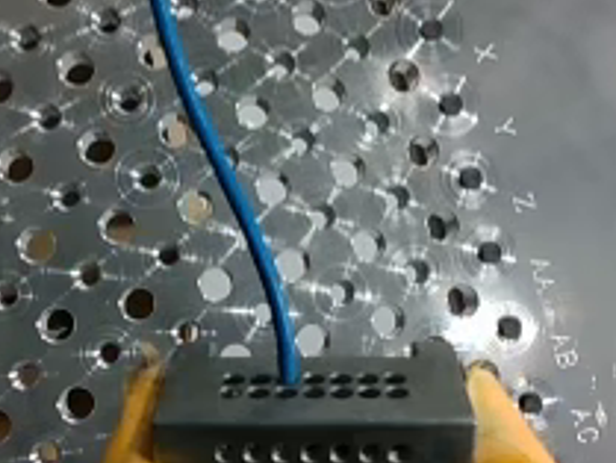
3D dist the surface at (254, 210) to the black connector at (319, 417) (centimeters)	12.1
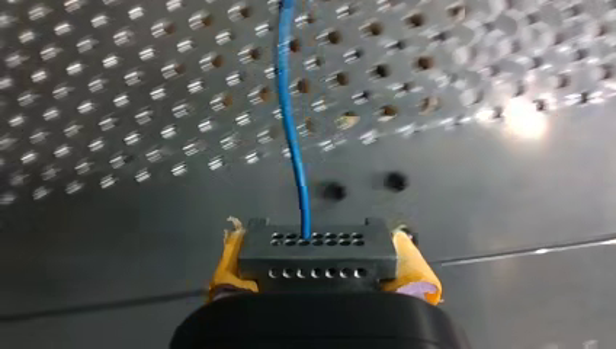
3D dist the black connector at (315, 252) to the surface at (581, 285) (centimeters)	17.6
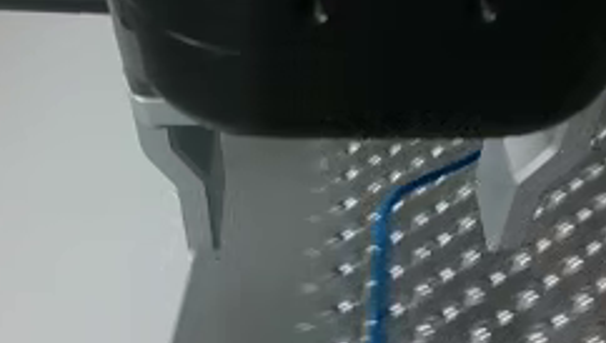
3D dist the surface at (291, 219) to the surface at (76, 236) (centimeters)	10.3
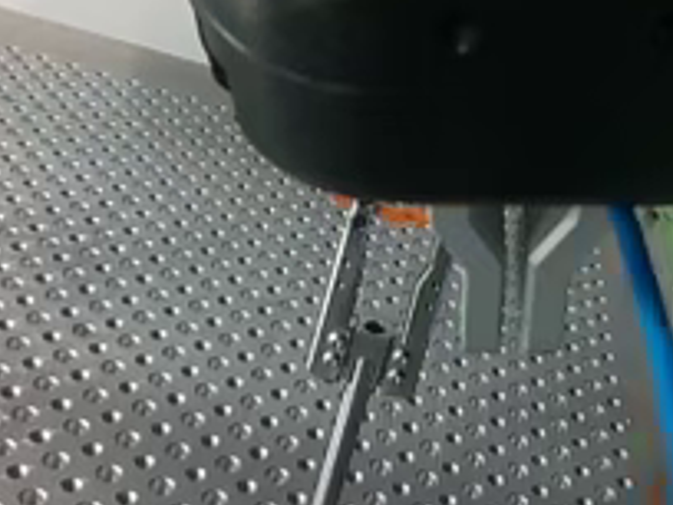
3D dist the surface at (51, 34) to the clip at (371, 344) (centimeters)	52.4
